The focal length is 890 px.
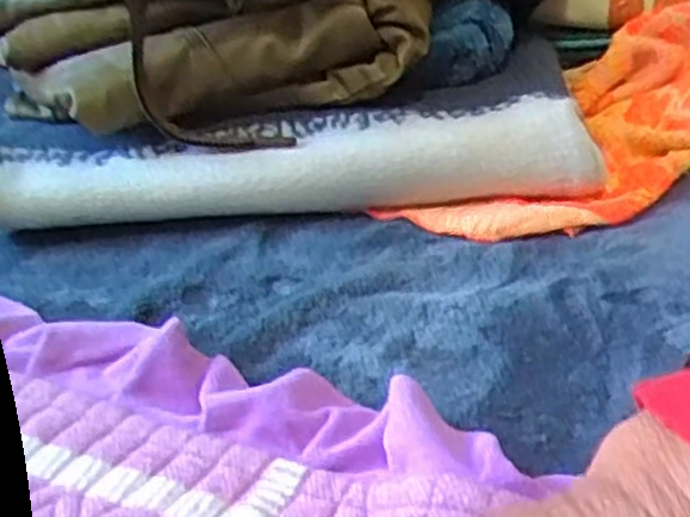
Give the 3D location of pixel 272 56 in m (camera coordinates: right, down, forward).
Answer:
(-0.044, -0.123, 0.543)

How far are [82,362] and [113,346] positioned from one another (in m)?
0.016

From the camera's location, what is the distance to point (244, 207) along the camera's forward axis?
525mm

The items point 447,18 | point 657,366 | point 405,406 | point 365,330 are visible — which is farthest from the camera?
point 447,18

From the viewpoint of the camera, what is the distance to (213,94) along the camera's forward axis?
0.566m

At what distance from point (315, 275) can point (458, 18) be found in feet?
0.735

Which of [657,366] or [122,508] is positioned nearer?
[122,508]

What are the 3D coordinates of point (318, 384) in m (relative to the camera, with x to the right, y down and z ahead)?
(-0.011, 0.053, 0.376)

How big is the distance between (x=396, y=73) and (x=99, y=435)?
0.959 ft

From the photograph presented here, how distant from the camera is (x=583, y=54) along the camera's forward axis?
0.790 metres

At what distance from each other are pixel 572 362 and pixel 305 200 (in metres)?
0.196

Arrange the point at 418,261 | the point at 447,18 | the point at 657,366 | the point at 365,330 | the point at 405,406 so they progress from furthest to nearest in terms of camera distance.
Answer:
the point at 447,18 → the point at 418,261 → the point at 365,330 → the point at 657,366 → the point at 405,406

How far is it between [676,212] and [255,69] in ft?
0.873

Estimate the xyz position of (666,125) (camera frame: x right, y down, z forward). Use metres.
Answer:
(0.209, -0.087, 0.569)

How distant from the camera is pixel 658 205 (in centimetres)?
51.0

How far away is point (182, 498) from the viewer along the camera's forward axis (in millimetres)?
331

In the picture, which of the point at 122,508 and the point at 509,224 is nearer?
the point at 122,508

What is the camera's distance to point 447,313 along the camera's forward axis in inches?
17.14

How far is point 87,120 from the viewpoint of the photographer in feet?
1.740

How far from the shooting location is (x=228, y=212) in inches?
20.80

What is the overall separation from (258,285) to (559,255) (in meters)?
0.164

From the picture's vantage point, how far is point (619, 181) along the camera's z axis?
0.529 m
